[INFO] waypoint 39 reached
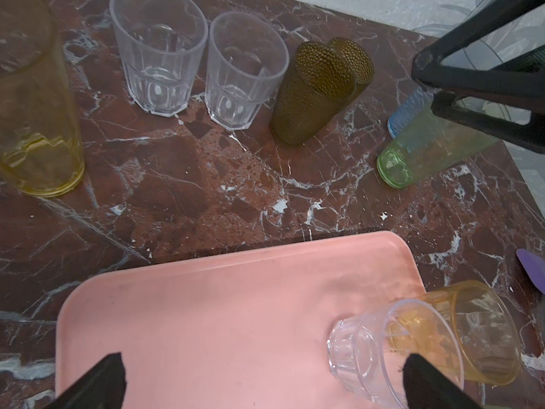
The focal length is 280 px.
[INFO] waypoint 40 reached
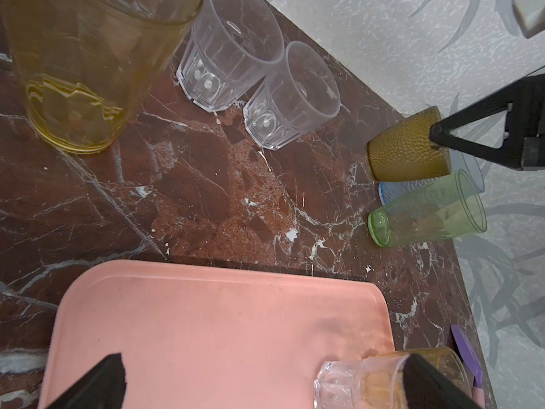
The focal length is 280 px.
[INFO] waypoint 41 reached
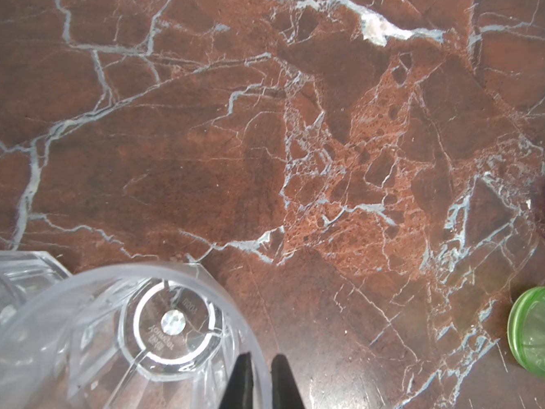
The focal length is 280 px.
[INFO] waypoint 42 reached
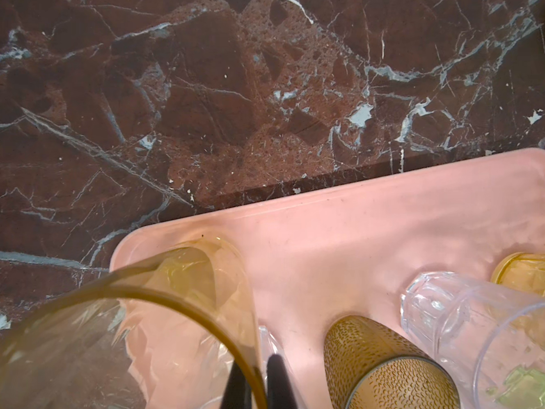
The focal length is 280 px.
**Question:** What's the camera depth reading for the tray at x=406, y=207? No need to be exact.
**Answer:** 24 cm

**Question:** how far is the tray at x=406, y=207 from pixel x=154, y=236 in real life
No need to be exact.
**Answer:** 21 cm

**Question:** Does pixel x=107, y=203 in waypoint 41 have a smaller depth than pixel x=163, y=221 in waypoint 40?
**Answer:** yes

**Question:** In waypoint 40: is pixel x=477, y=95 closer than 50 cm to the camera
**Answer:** no

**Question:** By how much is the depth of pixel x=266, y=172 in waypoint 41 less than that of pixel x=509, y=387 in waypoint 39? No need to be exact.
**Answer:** 18 cm

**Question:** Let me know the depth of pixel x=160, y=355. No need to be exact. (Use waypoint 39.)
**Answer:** 23 cm

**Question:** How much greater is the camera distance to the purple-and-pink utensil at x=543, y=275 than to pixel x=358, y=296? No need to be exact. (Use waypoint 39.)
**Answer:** 12 cm

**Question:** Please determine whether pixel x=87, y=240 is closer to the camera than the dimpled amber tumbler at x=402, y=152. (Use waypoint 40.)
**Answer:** yes

